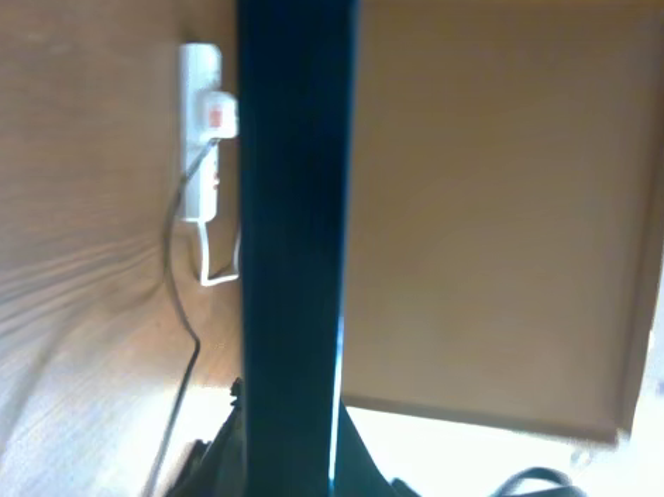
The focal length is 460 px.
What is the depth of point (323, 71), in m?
0.052
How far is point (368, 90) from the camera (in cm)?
88.7
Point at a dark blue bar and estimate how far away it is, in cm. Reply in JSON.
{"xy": [296, 24], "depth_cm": 5.1}
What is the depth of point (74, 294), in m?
0.327
